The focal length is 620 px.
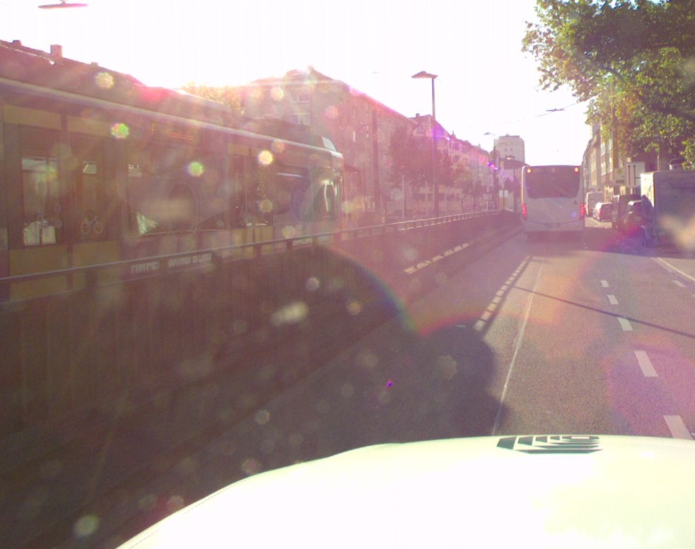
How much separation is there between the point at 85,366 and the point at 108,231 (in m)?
4.59

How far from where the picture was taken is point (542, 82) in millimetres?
36040

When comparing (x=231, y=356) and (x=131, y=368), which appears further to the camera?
(x=231, y=356)

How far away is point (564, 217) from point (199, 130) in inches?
638

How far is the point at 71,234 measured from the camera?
8.38 metres

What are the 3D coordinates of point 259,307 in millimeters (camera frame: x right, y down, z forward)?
(-734, 293, 6596)

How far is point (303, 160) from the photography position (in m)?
14.3

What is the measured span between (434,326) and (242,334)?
261cm

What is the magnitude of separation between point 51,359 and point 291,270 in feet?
10.4

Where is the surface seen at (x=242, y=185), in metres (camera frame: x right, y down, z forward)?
(-1.81, -1.70, 12.95)

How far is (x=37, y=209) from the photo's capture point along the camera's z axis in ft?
25.8

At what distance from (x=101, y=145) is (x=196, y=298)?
397cm

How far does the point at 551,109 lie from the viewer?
152ft

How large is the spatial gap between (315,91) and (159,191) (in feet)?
198

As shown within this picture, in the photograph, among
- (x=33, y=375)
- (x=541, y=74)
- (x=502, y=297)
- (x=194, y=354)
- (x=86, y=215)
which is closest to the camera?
(x=33, y=375)

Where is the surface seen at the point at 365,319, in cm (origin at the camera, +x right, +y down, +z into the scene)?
(31, 56, 818)

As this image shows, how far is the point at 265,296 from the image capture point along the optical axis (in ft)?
22.1

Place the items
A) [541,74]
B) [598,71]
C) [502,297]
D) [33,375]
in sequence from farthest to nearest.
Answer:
[541,74] → [598,71] → [502,297] → [33,375]

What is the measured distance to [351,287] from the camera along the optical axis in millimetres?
9039

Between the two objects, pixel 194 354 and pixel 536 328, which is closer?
pixel 194 354

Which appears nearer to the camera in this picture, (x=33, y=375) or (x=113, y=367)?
(x=33, y=375)

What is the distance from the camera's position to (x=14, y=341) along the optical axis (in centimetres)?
412

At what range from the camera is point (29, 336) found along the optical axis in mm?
4145
